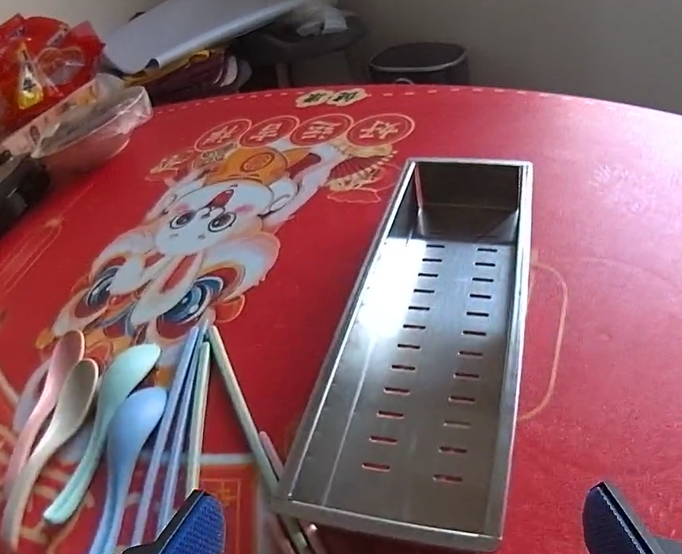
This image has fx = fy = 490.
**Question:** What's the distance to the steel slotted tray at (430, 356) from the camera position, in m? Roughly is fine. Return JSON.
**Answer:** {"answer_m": 0.28}

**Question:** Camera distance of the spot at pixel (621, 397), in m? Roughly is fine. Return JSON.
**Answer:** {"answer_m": 0.23}

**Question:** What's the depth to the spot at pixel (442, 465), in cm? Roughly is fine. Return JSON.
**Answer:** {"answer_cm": 23}

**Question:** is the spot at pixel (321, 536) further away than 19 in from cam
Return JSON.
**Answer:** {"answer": false}

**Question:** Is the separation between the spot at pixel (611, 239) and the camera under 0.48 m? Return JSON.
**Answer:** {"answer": true}

